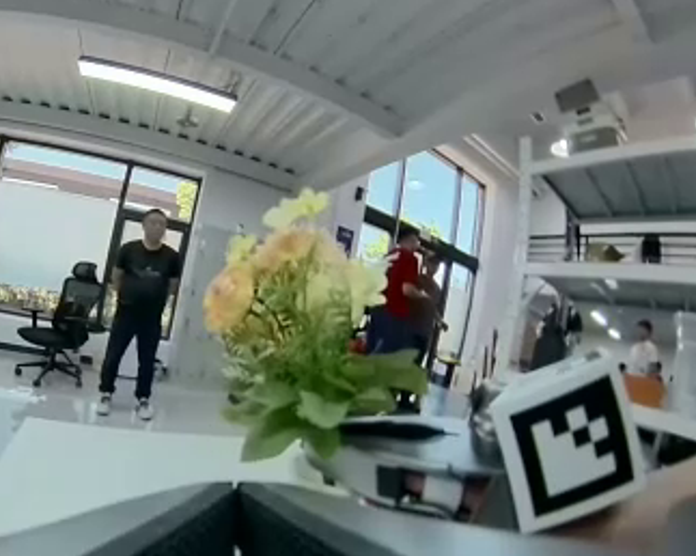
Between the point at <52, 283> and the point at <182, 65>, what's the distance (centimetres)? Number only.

282.1

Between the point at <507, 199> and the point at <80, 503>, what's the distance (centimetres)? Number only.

824.8

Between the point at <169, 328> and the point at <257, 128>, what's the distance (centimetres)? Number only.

260.1

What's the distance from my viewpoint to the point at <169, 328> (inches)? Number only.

140.5

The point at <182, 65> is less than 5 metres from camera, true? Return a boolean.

true

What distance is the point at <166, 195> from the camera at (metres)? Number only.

3.645

